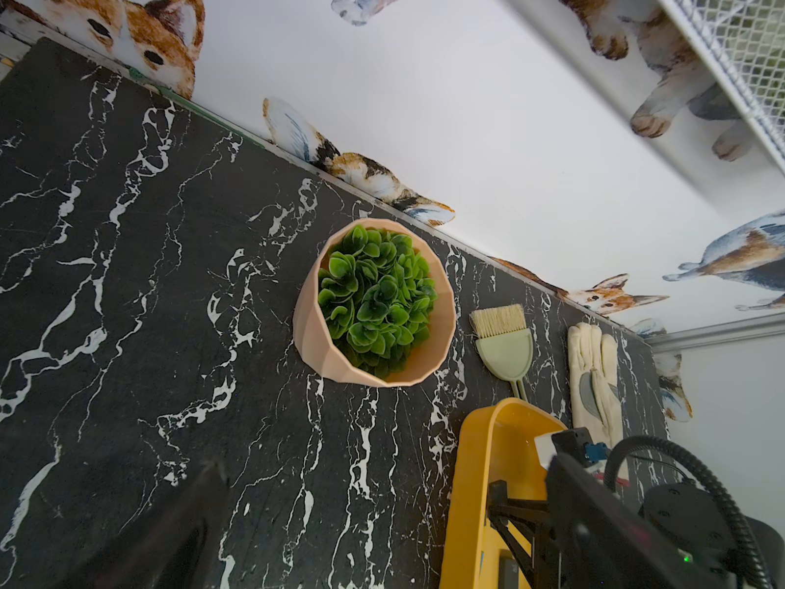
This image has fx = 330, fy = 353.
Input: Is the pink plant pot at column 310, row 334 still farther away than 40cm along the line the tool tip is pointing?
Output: no
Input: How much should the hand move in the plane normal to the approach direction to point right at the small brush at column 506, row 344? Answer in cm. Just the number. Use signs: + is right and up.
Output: [+17.4, -20.7]
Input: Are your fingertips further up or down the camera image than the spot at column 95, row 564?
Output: up
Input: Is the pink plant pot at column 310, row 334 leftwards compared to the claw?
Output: yes
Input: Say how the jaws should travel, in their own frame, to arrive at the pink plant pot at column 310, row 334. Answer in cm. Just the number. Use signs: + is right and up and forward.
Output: [-6.5, -6.3, +15.9]
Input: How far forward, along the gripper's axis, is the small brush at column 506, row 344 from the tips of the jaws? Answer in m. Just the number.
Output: 0.343
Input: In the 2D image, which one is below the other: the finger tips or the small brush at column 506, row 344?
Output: the finger tips
